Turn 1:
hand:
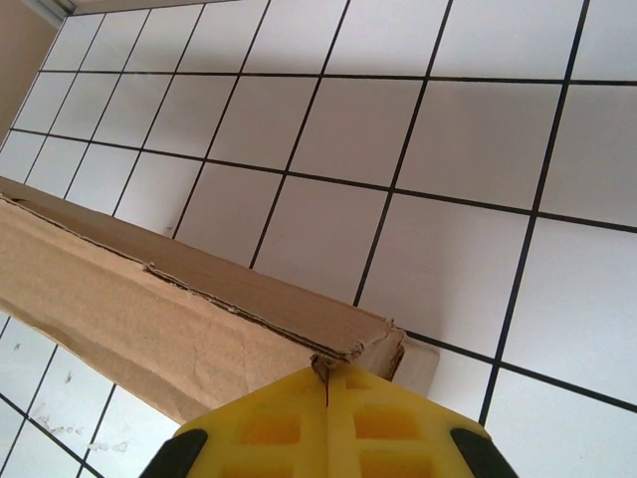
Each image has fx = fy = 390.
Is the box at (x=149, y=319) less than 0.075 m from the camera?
No
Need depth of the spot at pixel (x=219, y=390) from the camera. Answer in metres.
Depth: 0.119 m.
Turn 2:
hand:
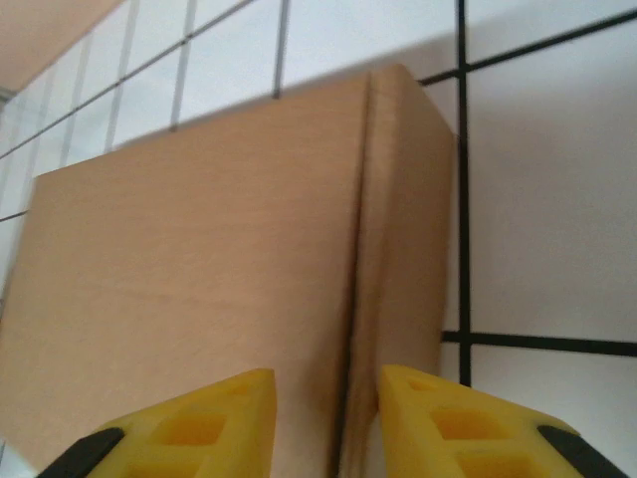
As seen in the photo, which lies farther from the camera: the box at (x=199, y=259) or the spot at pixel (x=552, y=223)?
The box at (x=199, y=259) is more distant.
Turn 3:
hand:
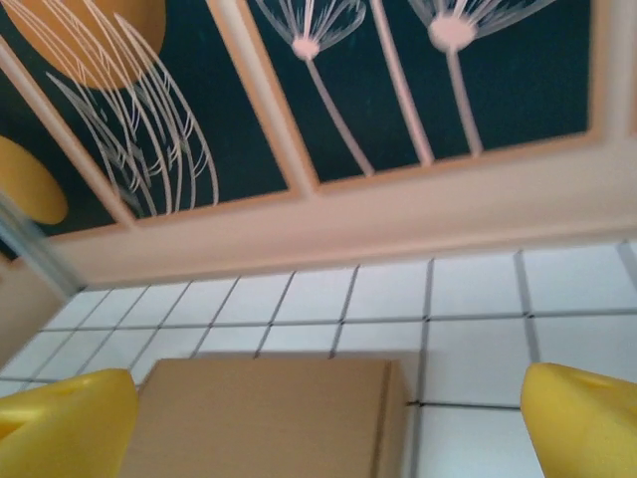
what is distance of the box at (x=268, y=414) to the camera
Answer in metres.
0.344 m.
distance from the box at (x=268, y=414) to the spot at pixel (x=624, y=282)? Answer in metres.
It comes to 0.359 m.
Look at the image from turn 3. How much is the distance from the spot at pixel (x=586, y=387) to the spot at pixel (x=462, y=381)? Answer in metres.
It's about 0.308 m.
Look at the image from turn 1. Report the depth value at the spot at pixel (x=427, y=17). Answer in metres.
That's 0.336 m.
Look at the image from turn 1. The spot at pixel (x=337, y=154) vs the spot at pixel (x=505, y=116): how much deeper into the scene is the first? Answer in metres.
0.049 m behind.
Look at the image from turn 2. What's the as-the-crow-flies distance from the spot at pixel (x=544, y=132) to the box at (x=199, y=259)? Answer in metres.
Roughly 0.126 m in a straight line.
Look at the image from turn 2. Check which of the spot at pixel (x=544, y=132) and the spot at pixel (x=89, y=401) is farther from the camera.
I think the spot at pixel (x=89, y=401).
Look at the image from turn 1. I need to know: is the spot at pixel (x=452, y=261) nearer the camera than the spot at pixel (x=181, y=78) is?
Yes
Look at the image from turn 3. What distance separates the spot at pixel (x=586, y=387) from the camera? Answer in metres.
0.075 m.
